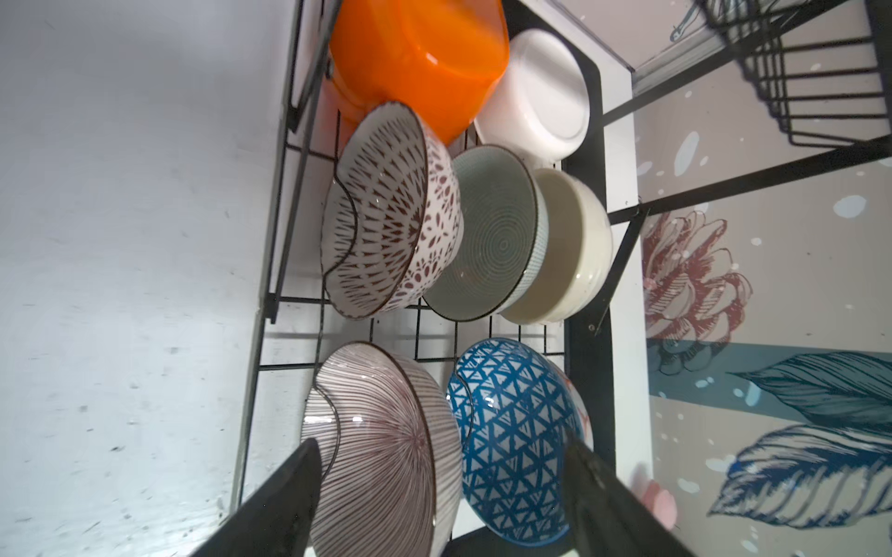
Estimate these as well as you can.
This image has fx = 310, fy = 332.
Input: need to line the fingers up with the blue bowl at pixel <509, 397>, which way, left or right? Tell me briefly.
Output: That's right.
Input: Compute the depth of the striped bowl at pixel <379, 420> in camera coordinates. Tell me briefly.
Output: That's 20.0 centimeters.
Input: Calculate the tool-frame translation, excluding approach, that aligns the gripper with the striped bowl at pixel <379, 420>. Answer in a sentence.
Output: Move the gripper 4.0 centimeters to the left and 8.1 centimeters down.
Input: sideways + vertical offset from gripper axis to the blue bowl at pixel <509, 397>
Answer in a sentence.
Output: It's 5.3 centimeters to the right and 10.2 centimeters down in the gripper's frame.
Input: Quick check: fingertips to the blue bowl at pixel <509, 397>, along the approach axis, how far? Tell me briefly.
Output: Approx. 11.5 centimeters.
